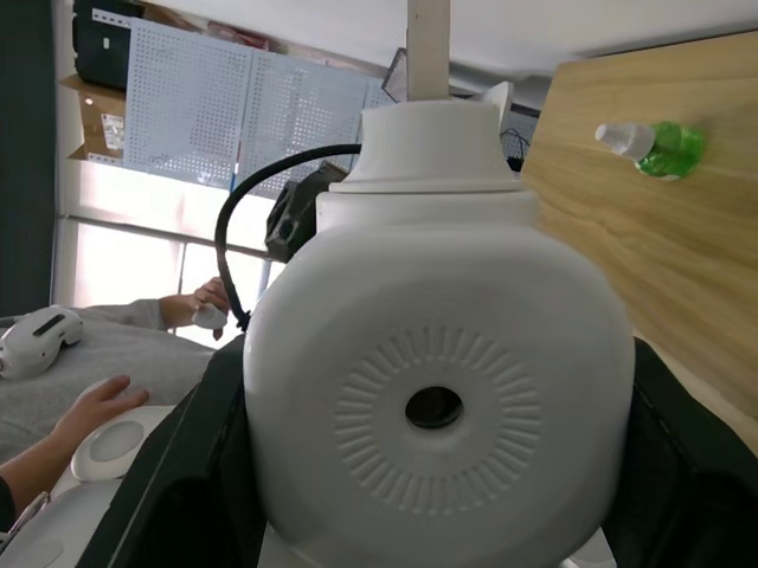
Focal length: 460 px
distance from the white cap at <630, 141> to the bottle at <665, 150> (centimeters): 3
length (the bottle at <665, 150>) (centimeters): 7
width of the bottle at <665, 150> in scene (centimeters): 4
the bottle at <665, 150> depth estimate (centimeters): 39
